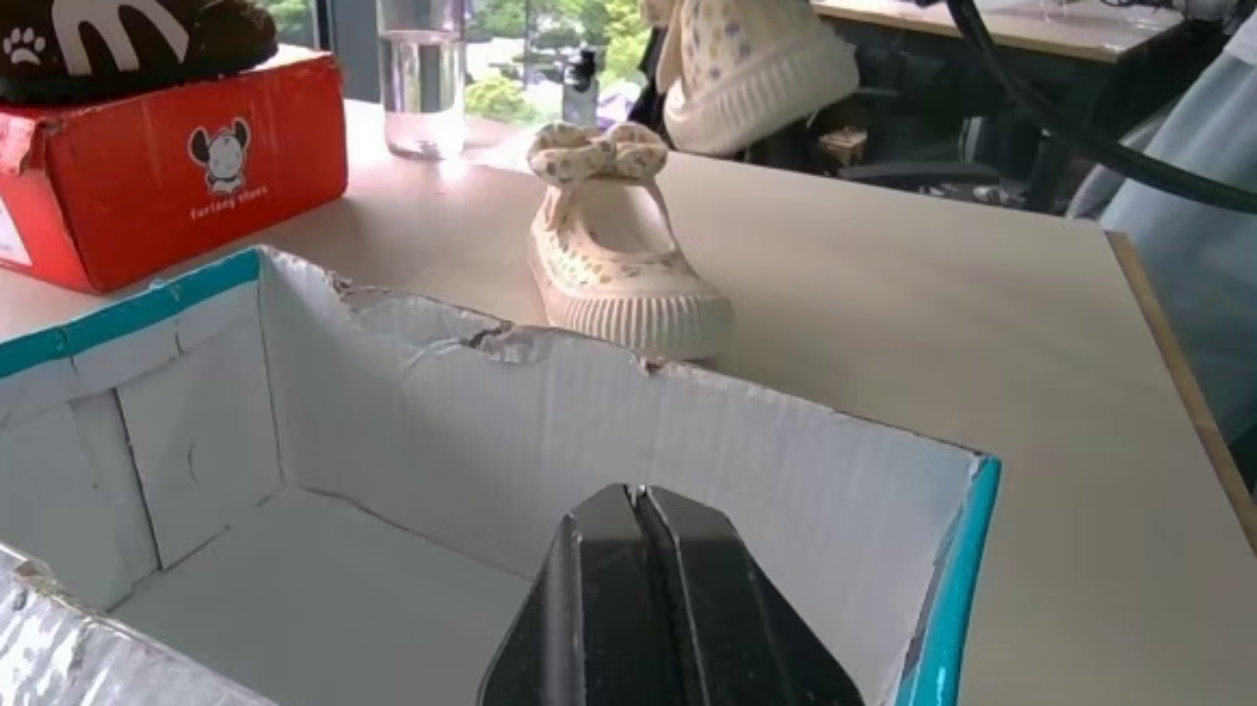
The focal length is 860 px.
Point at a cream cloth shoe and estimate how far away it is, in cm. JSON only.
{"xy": [749, 61], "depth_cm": 30.7}
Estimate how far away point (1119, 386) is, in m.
0.406
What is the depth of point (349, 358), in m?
0.251
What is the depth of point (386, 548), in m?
0.259
